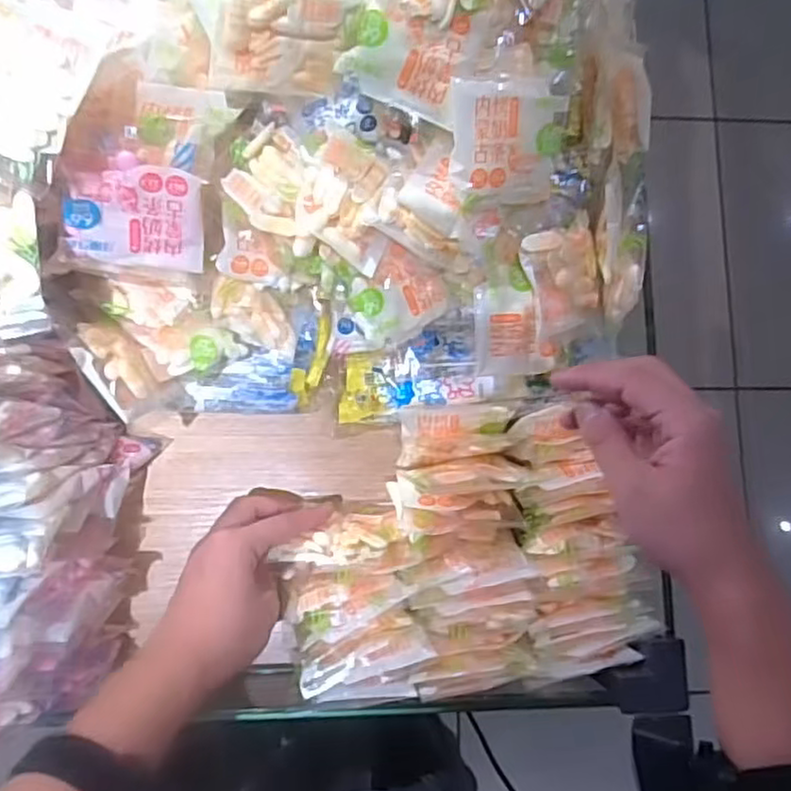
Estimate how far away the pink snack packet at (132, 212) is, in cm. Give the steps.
Edges: (61, 216), (202, 216)
Real size ≈ 8.6 cm
Apparent size = 202 - 61 = 141 px
Focal length ≈ 690 px
Distance from the camera = focal length × real size / apparent size = 690 × 8.6 / 141 = 42.1 cm
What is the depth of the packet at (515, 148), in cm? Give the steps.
Edges: (508, 78), (508, 204)
Real size ≈ 8.3 cm
Apparent size = 204 - 78 = 126 px
Distance from the camera = focal length × real size / apparent size = 690 × 8.3 / 126 = 45.5 cm
